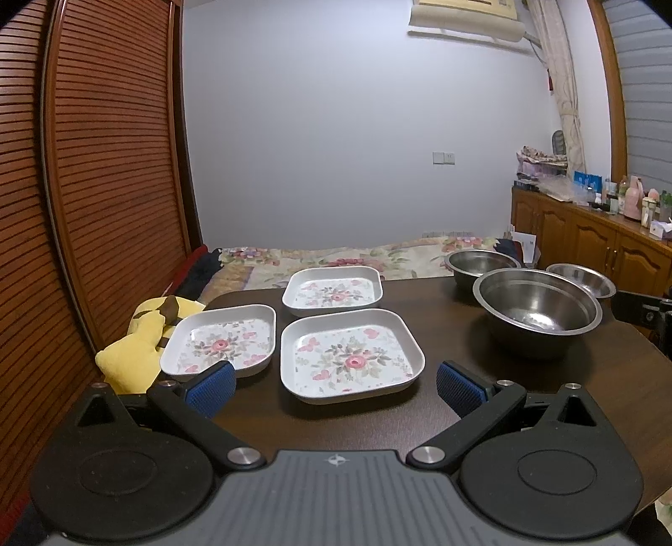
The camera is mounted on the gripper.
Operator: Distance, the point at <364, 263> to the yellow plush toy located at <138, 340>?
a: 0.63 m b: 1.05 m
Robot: b
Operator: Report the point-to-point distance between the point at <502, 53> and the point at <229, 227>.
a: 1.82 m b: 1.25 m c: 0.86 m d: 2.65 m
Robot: d
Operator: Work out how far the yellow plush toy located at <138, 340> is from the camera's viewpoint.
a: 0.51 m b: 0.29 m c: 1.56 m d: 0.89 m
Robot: a
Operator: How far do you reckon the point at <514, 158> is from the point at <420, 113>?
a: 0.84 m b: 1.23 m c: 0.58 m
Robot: a
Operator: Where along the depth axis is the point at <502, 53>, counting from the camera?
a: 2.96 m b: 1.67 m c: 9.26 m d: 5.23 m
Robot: b
